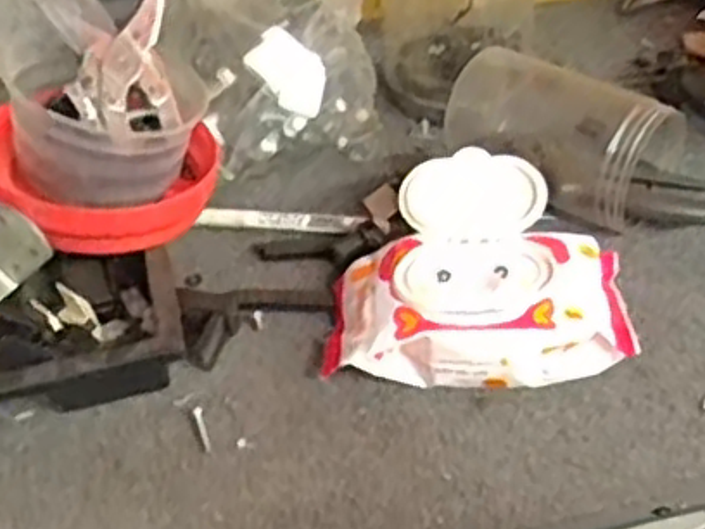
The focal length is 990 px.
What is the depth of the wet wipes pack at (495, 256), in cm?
61.6
